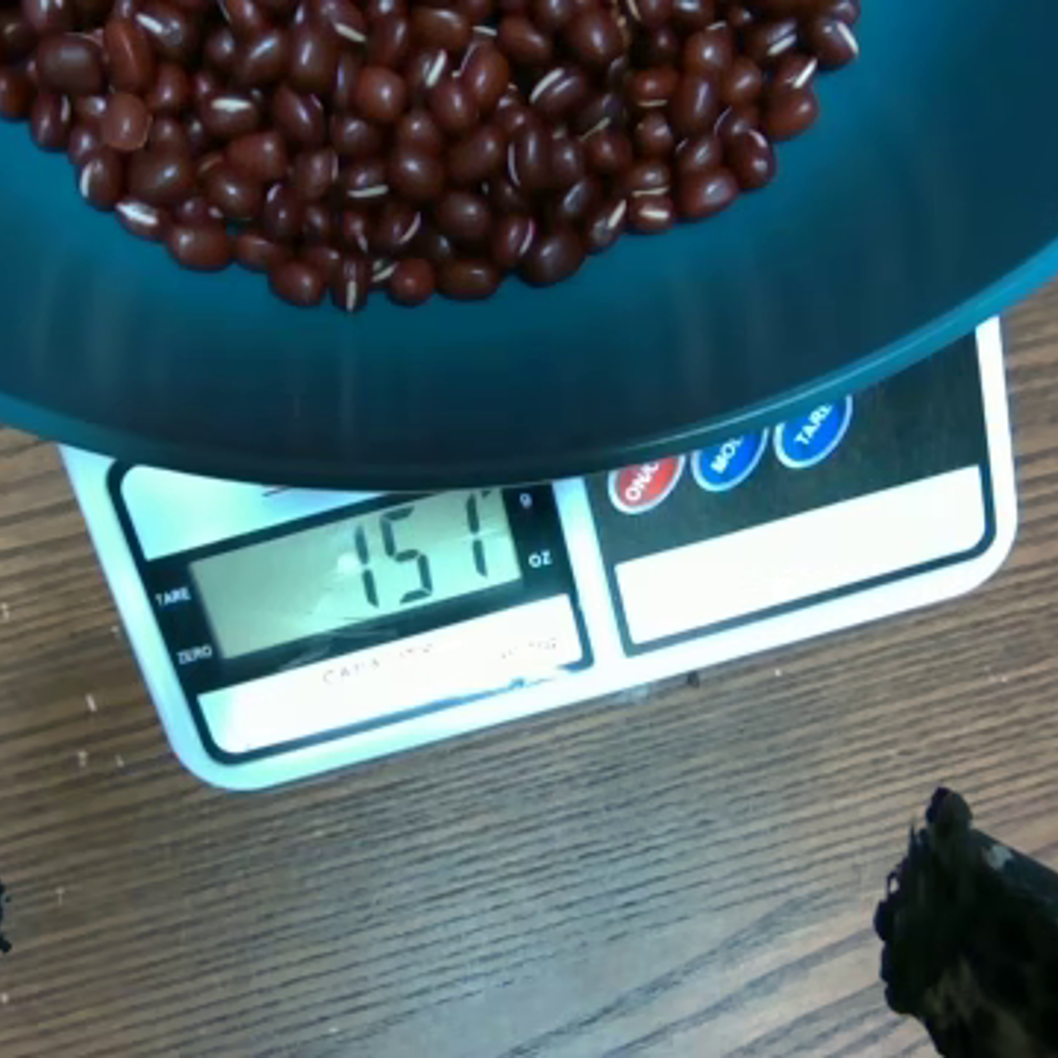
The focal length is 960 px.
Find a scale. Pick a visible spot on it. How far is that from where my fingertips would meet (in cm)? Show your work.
Where the fingertips would meet: at (455, 870), depth ≈ 9.5 cm
Scale: at (360, 621), depth ≈ 16.1 cm
Forward = object depth - fingertip depth = 16.1 - 9.5 = 6.6 cm
Right of the fingertips ≈ -1.7 cm
Down from the fingertips ≈ -1.9 cm
Distance = √(forward² + right² + down²) = √(6.6² + (-1.7)² + (-1.9)²) = 7.1 cm
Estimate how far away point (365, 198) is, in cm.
12.0
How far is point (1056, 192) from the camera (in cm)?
7.6
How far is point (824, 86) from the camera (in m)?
0.122
